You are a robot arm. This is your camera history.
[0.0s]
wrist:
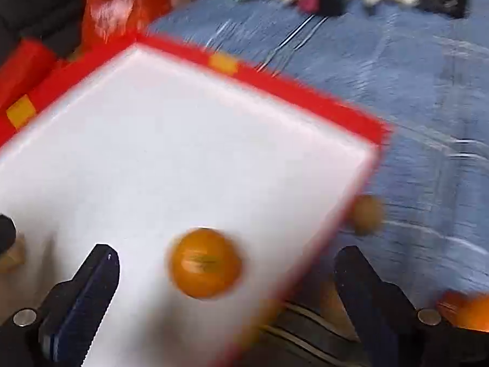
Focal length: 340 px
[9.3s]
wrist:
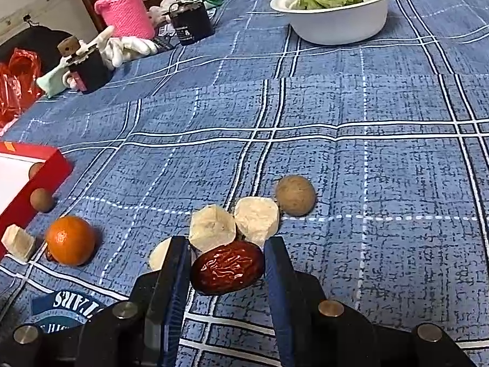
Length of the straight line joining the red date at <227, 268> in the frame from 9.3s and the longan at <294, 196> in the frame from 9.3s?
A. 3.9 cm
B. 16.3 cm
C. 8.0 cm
C. 8.0 cm

